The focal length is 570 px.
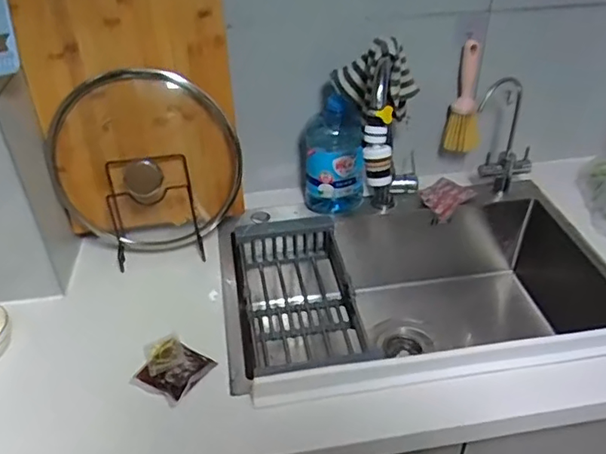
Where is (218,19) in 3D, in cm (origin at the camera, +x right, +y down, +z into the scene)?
(-12.4, -30.7, 83.7)

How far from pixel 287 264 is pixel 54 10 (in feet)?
1.937

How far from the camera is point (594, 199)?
1107 mm

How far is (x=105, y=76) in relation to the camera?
0.868m

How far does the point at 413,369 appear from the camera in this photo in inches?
30.72

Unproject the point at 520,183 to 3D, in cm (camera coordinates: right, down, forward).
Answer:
(44.8, -9.0, 116.1)

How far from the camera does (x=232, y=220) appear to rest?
3.467 feet

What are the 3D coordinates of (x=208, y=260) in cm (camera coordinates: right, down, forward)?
(-16.8, 5.9, 100.4)

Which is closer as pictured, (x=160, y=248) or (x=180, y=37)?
(x=180, y=37)

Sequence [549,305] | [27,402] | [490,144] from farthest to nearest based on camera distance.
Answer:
[549,305] → [490,144] → [27,402]

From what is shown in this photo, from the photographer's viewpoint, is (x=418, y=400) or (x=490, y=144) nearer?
(x=418, y=400)

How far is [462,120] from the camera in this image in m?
1.093

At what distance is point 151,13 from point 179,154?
231mm

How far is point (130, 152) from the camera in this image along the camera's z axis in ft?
3.096

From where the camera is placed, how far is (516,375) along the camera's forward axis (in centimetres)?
81.0

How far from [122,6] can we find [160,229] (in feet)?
1.200

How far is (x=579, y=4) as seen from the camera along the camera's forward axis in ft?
3.444

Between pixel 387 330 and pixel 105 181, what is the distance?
60.9cm

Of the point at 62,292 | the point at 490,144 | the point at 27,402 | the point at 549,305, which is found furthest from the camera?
the point at 549,305

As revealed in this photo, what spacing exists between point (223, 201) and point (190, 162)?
94 millimetres

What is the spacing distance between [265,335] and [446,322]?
46.9 centimetres

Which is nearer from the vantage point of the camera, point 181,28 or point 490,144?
point 181,28

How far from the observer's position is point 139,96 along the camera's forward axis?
2.943ft
